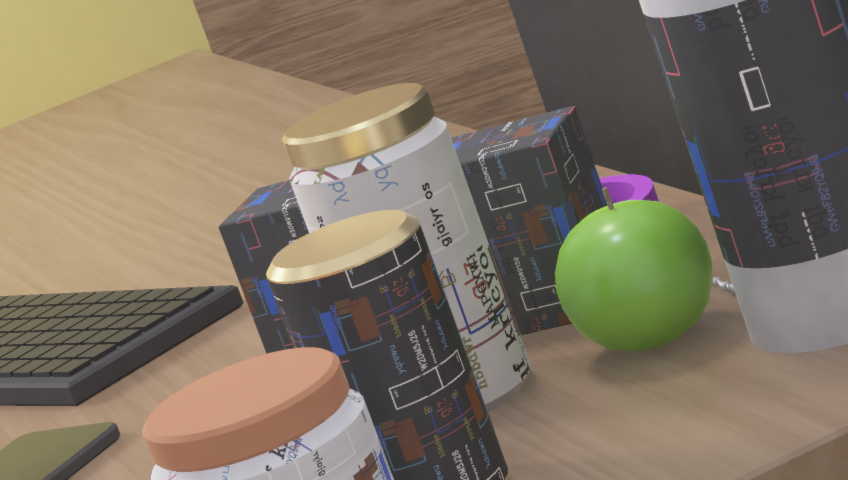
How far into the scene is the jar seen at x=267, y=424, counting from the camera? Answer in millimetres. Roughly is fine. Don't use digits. nine hundred sixty millimetres
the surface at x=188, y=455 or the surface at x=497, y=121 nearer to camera the surface at x=188, y=455
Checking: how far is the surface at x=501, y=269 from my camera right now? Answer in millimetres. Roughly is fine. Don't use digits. one thousand two hundred seventy-three millimetres
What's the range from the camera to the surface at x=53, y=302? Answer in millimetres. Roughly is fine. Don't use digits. one thousand six hundred two millimetres
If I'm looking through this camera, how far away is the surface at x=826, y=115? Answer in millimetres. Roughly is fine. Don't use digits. one thousand ninety-four millimetres
